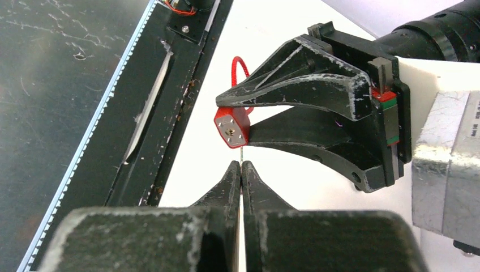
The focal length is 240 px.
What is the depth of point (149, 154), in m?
0.427
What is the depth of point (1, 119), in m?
0.353
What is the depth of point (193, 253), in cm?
3.3
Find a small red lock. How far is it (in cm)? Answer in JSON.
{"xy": [232, 120], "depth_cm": 18.7}
